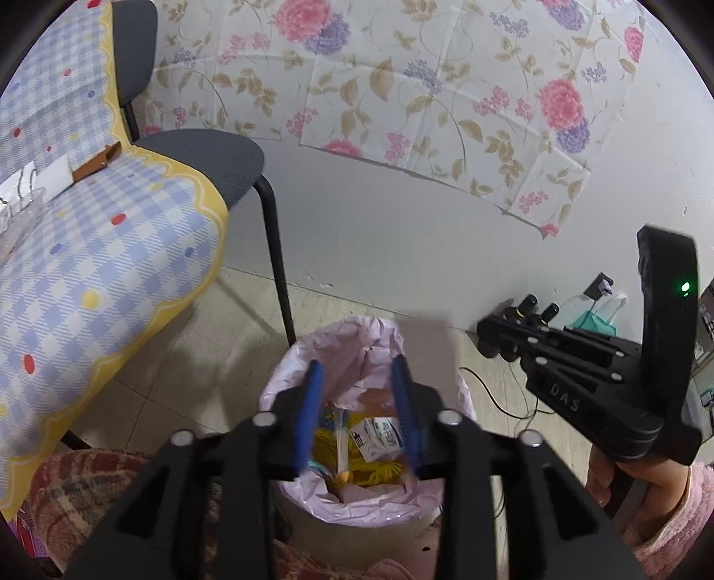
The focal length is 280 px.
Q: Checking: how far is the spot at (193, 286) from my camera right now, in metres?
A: 0.237 metres.
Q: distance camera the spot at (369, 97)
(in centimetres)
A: Depth: 39.2 centimetres.
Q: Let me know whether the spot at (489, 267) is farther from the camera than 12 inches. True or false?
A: true
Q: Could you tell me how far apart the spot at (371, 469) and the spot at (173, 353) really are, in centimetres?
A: Estimated: 52.1 centimetres.
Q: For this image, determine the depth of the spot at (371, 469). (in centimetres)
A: The camera is 39.4 centimetres from the spot at (371, 469).
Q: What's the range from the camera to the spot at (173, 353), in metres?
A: It's roughly 0.558 metres from the lens.
